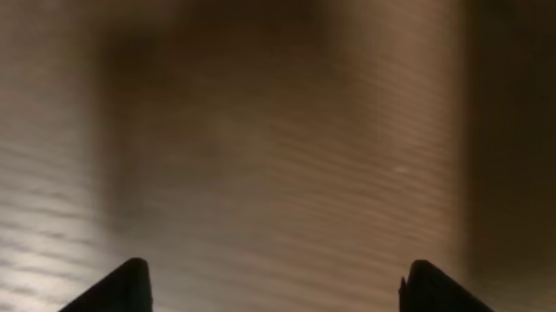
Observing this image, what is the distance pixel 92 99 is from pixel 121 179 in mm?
30

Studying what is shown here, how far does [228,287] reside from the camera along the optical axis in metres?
0.183

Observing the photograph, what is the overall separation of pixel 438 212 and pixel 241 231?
9.1 centimetres

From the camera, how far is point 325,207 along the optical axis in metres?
0.192

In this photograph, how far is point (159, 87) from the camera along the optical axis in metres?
0.166

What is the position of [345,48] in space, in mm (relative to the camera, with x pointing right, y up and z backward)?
(28, 44, -186)

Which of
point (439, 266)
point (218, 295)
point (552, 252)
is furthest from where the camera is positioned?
point (552, 252)

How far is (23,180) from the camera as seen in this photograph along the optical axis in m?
0.156

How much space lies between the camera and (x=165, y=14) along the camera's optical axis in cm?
16.4

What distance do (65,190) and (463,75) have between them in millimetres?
172

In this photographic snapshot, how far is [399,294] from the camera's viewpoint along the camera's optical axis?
208 mm

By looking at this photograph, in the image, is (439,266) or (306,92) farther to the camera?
(439,266)

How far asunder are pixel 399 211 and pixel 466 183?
0.122 feet

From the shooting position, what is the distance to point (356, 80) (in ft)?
0.622

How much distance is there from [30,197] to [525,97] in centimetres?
21.7

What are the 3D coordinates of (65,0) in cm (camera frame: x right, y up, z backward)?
(-7.3, 5.3, -15.3)

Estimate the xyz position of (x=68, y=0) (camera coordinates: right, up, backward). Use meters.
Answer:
(-0.072, 0.054, -0.153)

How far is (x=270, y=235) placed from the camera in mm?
186

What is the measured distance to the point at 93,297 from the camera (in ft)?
0.254

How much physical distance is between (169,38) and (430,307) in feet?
0.418

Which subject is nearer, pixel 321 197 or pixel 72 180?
pixel 72 180

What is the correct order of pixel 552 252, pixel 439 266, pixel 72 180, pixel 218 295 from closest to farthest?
pixel 72 180 < pixel 218 295 < pixel 439 266 < pixel 552 252

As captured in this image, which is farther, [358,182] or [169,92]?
[358,182]
